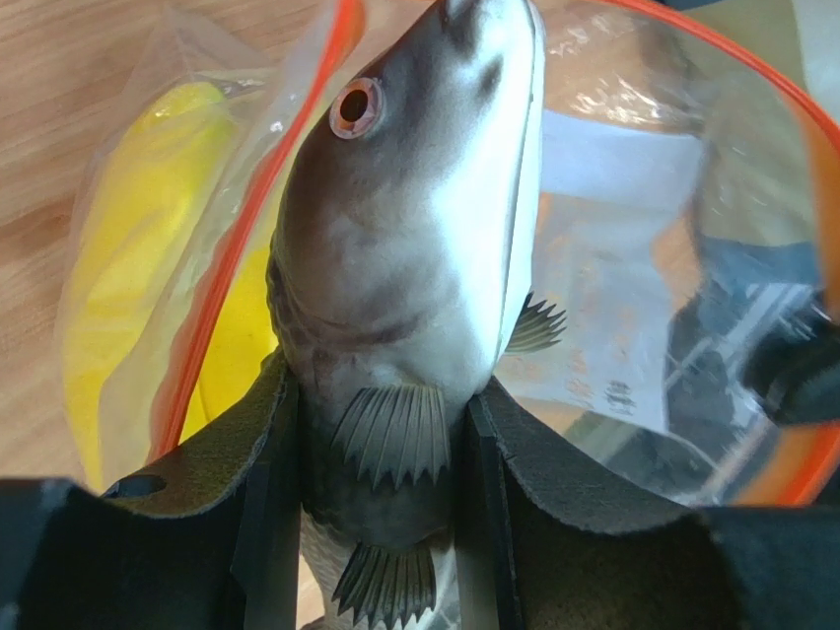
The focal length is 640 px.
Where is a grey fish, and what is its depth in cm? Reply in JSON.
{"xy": [400, 298], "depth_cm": 10.5}
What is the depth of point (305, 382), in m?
0.112
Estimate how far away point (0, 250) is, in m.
0.240
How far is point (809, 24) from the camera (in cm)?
39.7
